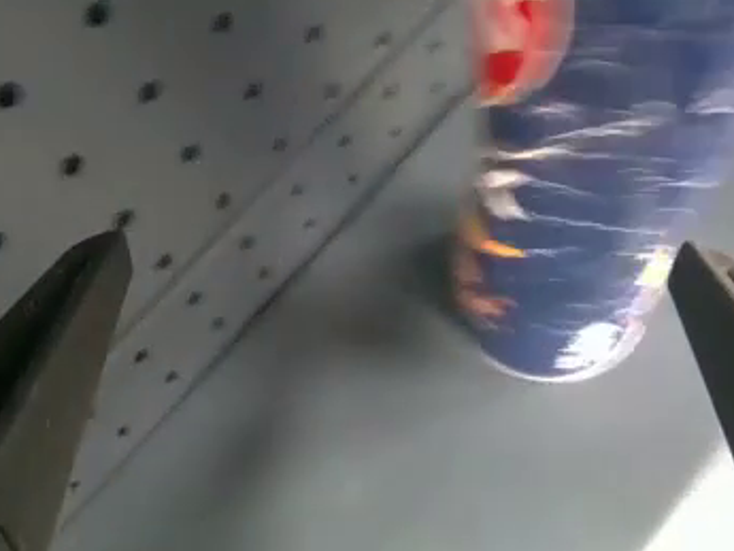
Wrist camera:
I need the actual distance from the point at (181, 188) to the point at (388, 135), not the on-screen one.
99 millimetres

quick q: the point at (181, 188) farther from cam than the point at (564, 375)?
no

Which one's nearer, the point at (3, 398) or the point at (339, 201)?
the point at (3, 398)

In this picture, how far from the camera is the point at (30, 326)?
97 millimetres

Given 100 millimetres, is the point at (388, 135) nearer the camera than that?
no

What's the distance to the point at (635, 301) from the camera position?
204 millimetres

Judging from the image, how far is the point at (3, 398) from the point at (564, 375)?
185 millimetres

